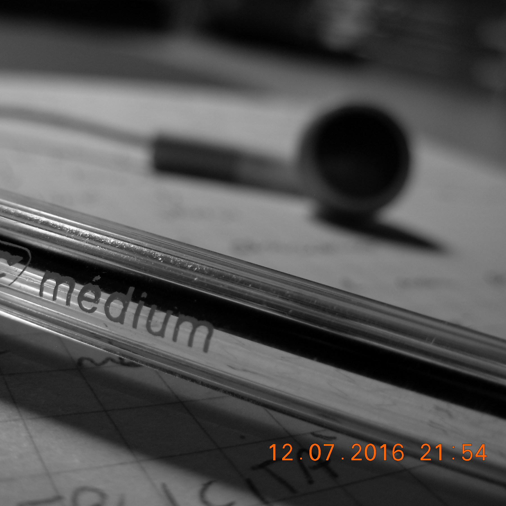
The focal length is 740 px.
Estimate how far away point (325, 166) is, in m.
0.101
